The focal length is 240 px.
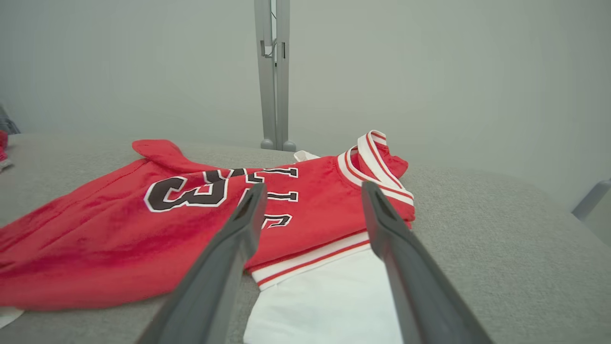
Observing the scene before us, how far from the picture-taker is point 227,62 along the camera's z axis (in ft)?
1.945

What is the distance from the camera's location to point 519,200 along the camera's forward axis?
326 millimetres

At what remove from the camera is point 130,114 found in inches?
28.19

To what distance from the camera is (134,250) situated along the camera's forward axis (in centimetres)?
20.3

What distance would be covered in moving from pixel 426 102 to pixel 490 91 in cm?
14.5

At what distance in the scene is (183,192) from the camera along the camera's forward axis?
245 millimetres

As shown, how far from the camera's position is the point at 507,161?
630 mm

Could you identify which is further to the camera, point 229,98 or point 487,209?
point 229,98

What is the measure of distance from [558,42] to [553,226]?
0.450 m

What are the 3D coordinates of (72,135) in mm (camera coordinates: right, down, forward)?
(-427, -65, 416)

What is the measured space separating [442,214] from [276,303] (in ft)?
0.730

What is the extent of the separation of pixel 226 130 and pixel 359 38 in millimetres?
435

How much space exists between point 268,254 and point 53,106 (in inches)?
39.65

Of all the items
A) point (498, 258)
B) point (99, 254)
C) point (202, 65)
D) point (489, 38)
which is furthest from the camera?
point (202, 65)

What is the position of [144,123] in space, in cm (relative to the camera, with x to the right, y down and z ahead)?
(-50.2, -15.0, 72.6)

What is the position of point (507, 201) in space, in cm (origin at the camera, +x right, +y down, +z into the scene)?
(28.3, 4.2, 32.2)

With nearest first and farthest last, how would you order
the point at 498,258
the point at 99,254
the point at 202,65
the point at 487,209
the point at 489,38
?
the point at 99,254
the point at 498,258
the point at 487,209
the point at 489,38
the point at 202,65

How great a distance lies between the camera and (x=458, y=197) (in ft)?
1.040

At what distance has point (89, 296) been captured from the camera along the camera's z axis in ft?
0.548

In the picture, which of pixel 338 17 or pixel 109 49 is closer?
pixel 338 17

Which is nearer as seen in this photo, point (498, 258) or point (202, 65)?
point (498, 258)

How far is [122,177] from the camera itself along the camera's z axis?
28.7cm

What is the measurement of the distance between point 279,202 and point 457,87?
538mm
